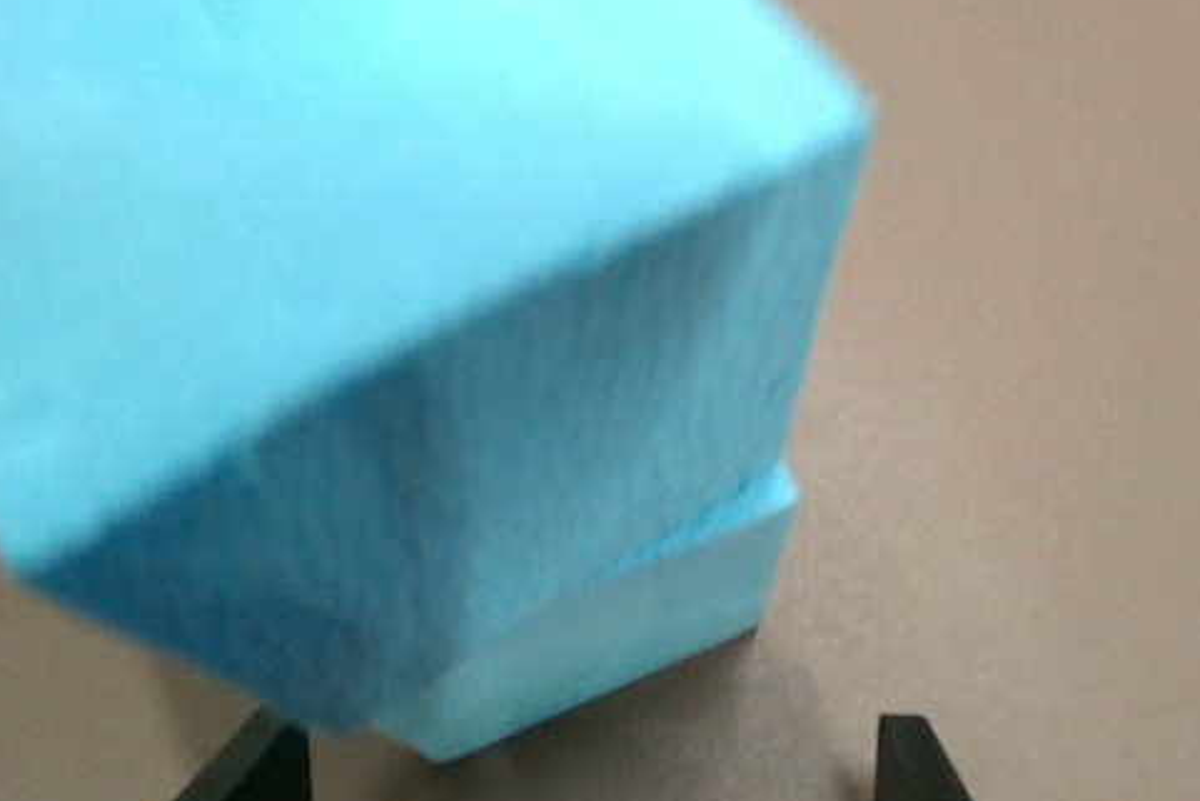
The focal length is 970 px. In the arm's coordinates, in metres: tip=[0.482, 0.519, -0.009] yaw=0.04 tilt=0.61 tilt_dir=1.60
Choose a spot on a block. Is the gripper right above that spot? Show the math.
Block: pixel (355, 198)
Going straight down, the gripper lands at: (601, 734)
Offset right in the picture ≈ -0.010 m
Offset up in the picture ≈ 0.015 m
Picture right, in the arm's axes = (cos(yaw), sin(yaw)) = (cos(0.04), sin(0.04)) = (0.999, 0.040)
Picture up, in the arm's axes = (-sin(yaw), cos(yaw)) = (-0.040, 0.999)
Move = offset right * picture right + offset up * picture up = -0.010 * (0.999, 0.040) + 0.015 * (-0.040, 0.999) = (-0.011, 0.015) m
Target = tip + move = (0.482, 0.519) + (-0.011, 0.015) = (0.471, 0.534) m
Length of the move = sqrt((-0.011)^2 + 0.015^2) = 0.019 m
Lined up (within 0.02 m)? 0.019 < 0.02, so yes
